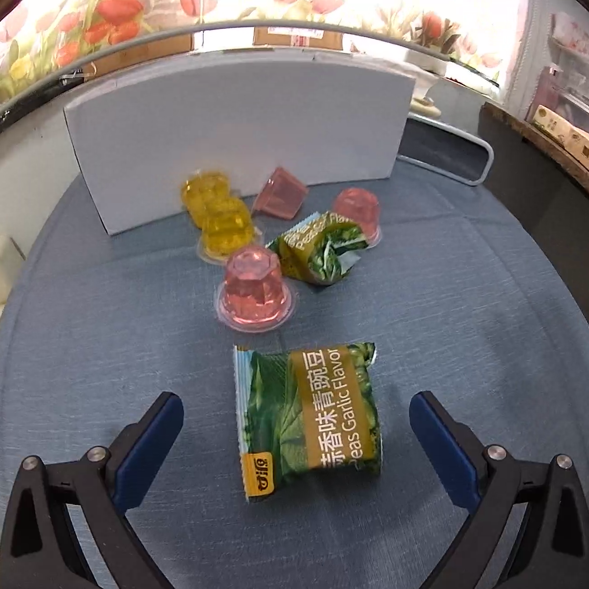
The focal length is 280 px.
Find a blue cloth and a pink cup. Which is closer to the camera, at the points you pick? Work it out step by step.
Blue cloth: pixel (468, 316), depth ≈ 17.0 cm
Pink cup: pixel (254, 299), depth ≈ 14.3 cm
Compare the depths: 14.3 < 17.0
Closer to the camera: pink cup
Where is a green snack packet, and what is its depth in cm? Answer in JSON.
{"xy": [304, 406], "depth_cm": 11.3}
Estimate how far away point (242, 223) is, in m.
0.173
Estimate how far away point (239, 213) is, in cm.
17.1
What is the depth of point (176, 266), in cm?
17.4
